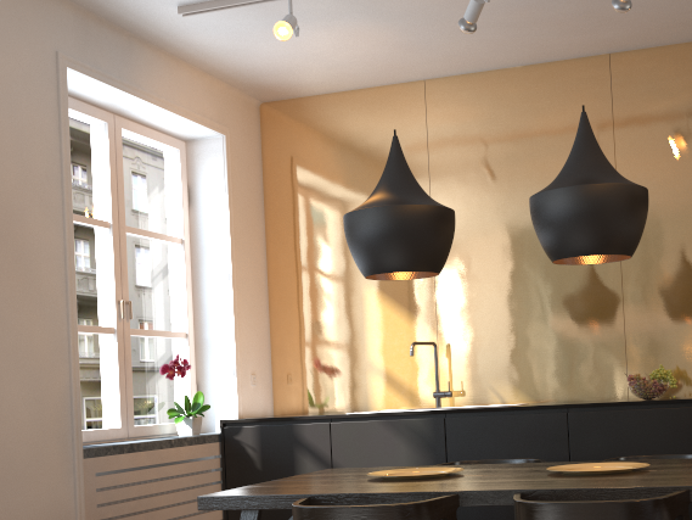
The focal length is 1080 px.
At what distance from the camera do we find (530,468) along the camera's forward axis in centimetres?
393

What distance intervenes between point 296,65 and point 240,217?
0.94 metres

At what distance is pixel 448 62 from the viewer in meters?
6.04

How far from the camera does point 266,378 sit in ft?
21.2

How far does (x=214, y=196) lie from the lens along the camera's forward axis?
6256 mm

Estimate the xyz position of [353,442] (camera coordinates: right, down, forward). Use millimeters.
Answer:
(36, 947, 5545)

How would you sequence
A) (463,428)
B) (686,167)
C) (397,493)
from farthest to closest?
(686,167) → (463,428) → (397,493)

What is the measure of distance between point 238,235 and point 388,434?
61.7 inches

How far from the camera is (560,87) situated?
19.8ft

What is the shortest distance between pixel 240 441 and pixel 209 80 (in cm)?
201

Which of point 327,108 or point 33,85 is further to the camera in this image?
point 327,108

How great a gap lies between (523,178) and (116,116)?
2.21m

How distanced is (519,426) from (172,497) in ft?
5.79

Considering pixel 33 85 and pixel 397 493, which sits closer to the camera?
pixel 397 493

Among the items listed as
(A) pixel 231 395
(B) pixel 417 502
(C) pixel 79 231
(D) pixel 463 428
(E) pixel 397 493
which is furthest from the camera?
(C) pixel 79 231

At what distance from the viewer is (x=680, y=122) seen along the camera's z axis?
227 inches

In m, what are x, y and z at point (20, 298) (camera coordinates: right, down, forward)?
(-1.32, 0.16, 4.50)

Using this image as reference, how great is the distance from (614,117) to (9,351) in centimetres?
339

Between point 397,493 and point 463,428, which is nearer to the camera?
point 397,493

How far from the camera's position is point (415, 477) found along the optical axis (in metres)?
3.74

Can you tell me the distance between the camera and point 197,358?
6199 millimetres

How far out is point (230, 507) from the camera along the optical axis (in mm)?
3489

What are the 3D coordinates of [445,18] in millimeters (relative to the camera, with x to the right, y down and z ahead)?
(491, -1166, 5348)
